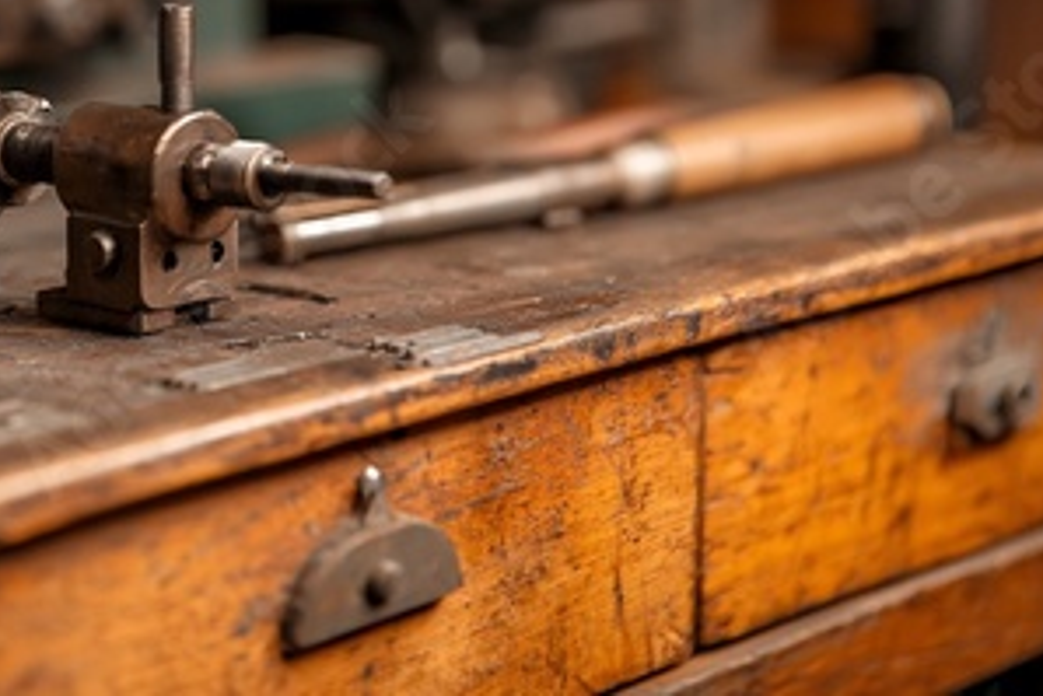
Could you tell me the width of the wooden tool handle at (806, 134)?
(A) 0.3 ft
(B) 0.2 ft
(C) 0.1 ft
C

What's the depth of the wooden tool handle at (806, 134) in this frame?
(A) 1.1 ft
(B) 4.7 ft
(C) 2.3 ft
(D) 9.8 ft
B

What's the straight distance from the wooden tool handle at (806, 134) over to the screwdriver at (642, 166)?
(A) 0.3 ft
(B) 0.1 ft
A

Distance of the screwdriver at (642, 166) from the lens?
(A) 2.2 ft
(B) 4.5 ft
B

